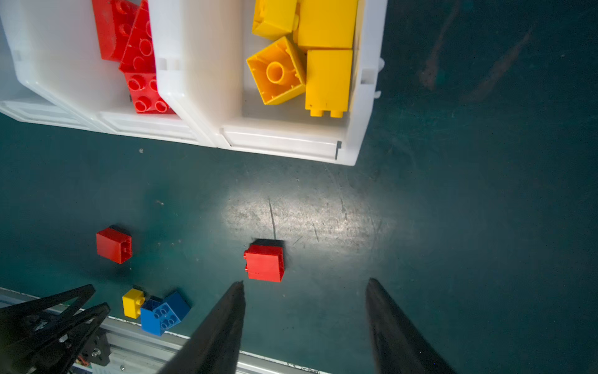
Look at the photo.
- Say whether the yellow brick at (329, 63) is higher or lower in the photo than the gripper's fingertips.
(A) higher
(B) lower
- (A) higher
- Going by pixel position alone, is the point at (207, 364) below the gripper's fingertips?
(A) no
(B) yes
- (B) yes
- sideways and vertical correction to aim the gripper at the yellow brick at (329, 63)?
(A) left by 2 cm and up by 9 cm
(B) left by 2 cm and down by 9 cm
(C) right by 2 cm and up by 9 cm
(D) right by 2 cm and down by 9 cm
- (C) right by 2 cm and up by 9 cm
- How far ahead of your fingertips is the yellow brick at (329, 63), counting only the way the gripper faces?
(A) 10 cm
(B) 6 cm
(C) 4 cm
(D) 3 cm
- (A) 10 cm
